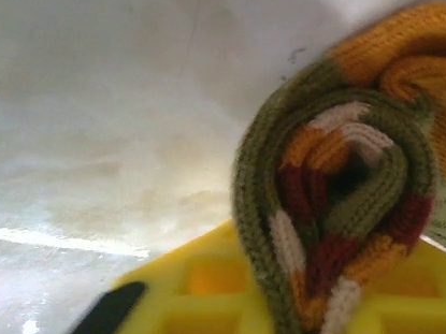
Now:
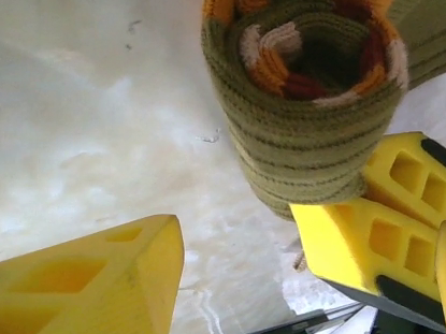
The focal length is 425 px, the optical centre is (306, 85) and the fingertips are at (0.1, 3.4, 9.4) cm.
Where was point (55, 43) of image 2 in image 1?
[202, 70]
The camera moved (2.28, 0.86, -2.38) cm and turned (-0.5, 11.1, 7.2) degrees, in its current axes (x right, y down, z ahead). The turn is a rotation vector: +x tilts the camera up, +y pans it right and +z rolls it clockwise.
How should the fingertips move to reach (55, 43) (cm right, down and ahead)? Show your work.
In image 1: (202, 70)
Lens distortion: small
Corrected for the turn = (202, 70) rotated by (0.5, -11.1, -7.2) degrees = (108, 85)
Parallax in x = 108 - 55 = 53 px
Pixels from centre = 108 - 306 = -198 px
Depth = (focal length * move right - pixels from centre * move ahead) / parallax = (425 * 2.28 - (-198) * (-2.38)) / 53 = (969 - 471.24) / 53 = 497.76 / 53 = 9.4 cm
Right of the camera = (x - centre x) * depth / focal length = (55 - 306) * 9.4 / 425 = -5.6 cm
Down from the camera = (y - centre y) * depth / focal length = (43 - 85) * 9.4 / 425 = -0.9 cm
Offset = (right, down, depth) - fingertips = (-5.6, -0.9, 9.4) - (0.1, 3.4, 9.4) = (-5.7, -4.3, 0.0) cm
Would the fingertips close on that exact spot? no
